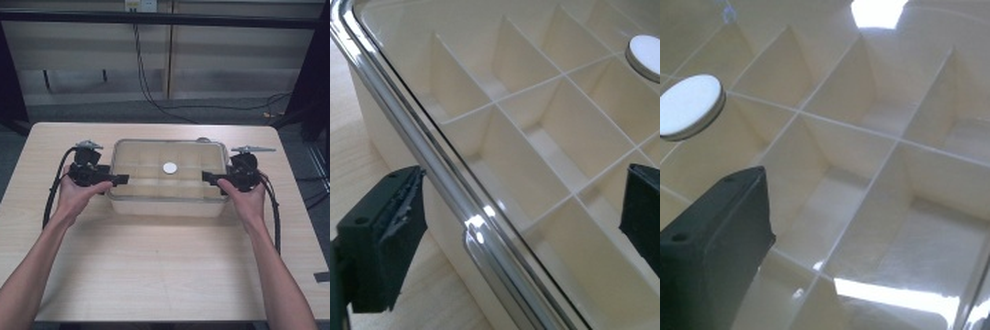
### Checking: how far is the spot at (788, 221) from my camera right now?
19.3 centimeters

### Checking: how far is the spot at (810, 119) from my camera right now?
17.6 centimeters

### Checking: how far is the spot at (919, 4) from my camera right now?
16.5 centimeters

